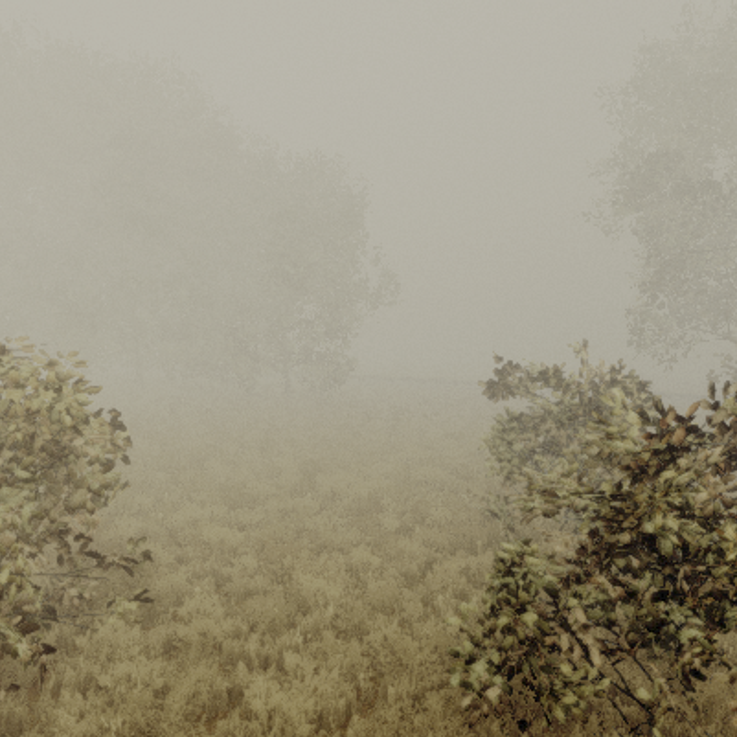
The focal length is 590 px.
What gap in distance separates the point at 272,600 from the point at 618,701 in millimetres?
3947

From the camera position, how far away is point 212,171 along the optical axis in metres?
28.4

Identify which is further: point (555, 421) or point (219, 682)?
point (555, 421)

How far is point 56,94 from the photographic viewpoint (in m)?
27.0

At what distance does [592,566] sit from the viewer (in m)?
5.22

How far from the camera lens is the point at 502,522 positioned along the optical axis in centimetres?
987

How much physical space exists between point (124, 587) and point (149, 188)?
77.3 ft

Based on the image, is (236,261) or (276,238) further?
(236,261)

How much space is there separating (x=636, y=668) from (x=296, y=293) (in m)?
22.6

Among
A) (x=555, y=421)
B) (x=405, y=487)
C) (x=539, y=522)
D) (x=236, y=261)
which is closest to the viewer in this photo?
(x=555, y=421)

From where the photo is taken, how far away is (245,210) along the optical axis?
28.2 m

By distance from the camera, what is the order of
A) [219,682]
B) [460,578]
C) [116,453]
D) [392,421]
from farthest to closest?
[392,421]
[460,578]
[116,453]
[219,682]

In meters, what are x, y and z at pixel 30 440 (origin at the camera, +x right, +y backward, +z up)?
(-3.55, -5.98, -0.75)

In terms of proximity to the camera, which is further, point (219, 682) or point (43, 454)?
point (43, 454)

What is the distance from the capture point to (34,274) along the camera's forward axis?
28.2 metres

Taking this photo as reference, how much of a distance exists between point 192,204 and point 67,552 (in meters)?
25.6

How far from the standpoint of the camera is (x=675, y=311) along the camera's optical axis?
25.7 meters

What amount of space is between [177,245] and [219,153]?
5160 mm

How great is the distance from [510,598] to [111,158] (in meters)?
28.0

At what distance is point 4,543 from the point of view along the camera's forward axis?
4.95m

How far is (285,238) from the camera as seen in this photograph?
1084 inches

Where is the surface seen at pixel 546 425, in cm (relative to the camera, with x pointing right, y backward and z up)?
(288, -971, -94)
